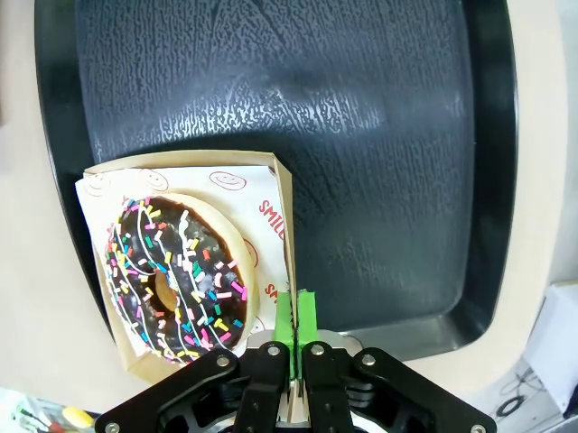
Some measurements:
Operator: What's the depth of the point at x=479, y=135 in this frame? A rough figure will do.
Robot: around 18 centimeters
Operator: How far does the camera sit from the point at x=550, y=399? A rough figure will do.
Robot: around 165 centimeters
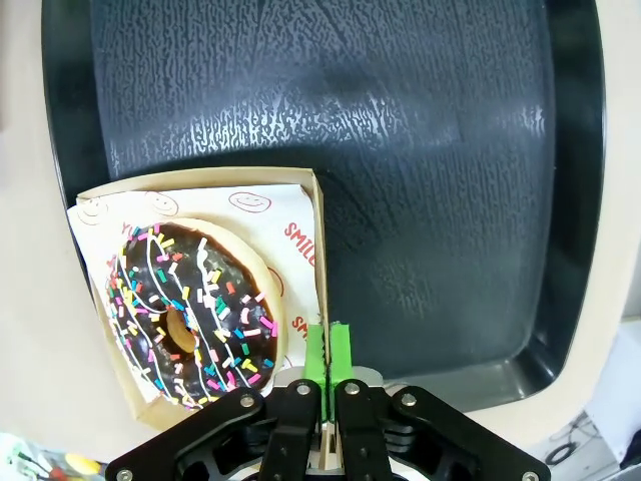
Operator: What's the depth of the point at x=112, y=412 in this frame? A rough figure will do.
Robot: around 24 centimeters
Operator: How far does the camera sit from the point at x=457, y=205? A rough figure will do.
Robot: around 18 centimeters
